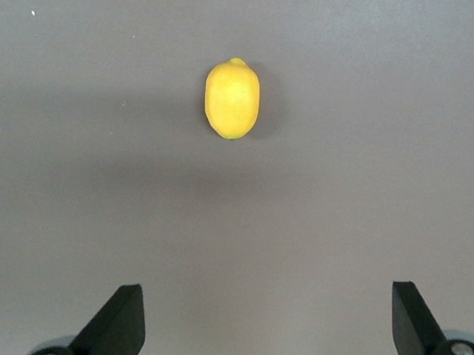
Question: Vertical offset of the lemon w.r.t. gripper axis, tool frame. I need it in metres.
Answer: 0.085 m up

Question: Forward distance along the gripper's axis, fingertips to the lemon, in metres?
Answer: 0.308 m

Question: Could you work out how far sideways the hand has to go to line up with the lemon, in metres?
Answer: 0.056 m to the left

